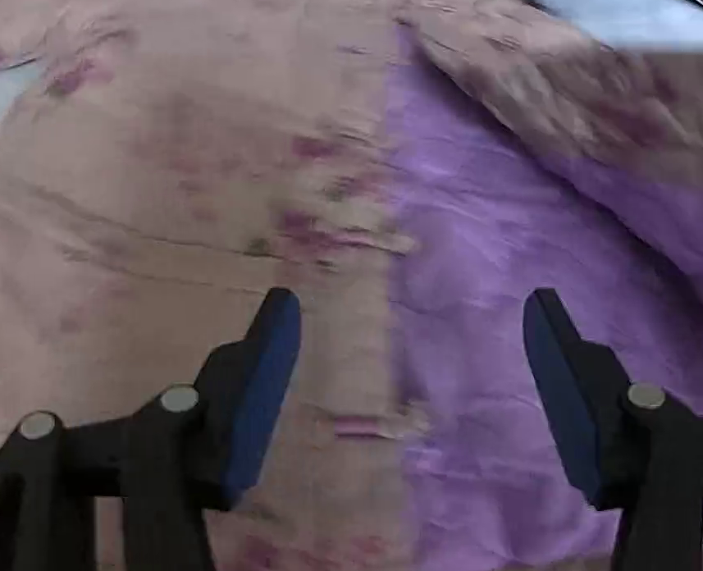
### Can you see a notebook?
nope

### Point to a large pink floral padded coat, then give the depth in inches.
<143, 166>, 10 inches

### what depth is the point at <165, 362> at
In inches, please. Roughly is fine. Digits only.
8

### distance camera the point at <204, 412>
In inches, please. Roughly is fine. Digits only.
3

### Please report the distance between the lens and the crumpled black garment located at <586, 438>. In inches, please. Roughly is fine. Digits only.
crumpled black garment not visible

